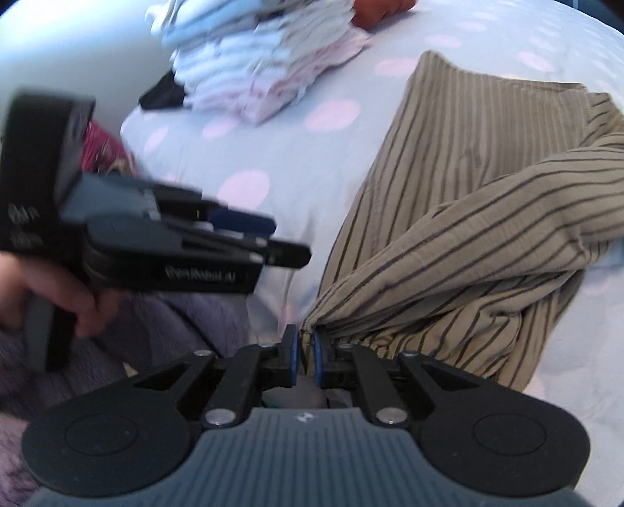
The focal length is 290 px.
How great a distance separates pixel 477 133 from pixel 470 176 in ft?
0.206

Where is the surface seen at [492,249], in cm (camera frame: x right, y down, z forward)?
(10.1, -0.8, 13.8)

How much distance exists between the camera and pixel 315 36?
0.324 m

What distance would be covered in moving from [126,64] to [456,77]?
64.64 inches

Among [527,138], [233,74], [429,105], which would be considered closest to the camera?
[527,138]

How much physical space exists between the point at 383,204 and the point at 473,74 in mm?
260

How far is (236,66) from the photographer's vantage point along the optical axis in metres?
0.344

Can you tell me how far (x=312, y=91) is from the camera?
415 millimetres

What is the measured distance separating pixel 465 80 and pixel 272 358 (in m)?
0.386

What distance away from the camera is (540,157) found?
0.654ft

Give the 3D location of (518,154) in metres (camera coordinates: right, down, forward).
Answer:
(0.196, -0.102, 0.209)

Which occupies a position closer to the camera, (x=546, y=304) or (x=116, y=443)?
(x=116, y=443)

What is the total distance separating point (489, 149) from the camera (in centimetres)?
22.3

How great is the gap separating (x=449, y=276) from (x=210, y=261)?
0.393 feet

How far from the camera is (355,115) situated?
1.187ft

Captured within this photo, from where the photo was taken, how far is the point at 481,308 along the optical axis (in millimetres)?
146

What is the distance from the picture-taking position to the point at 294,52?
309 mm

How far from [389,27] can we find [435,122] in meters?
0.468

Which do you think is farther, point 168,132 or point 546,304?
point 168,132

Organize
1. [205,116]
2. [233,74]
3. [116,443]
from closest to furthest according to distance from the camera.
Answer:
[116,443], [233,74], [205,116]

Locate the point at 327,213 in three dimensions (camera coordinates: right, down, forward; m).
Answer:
(0.019, -0.052, 0.302)

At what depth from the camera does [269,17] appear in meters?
0.267

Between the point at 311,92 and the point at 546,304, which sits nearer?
the point at 546,304
